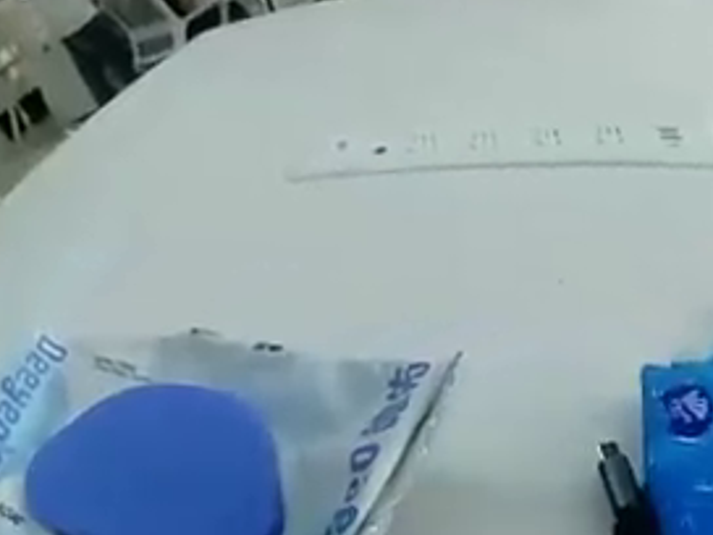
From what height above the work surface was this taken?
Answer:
6.9 in
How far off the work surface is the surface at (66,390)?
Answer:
1.6 in
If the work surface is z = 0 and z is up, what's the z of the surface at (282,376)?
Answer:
1.6 in
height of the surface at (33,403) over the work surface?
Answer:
1.8 in
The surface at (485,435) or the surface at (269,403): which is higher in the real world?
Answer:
the surface at (269,403)
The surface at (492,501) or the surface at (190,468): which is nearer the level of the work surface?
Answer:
the surface at (492,501)
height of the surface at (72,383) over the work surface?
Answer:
1.6 in
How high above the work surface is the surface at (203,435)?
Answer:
1.6 in
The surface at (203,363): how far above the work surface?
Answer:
1.5 in
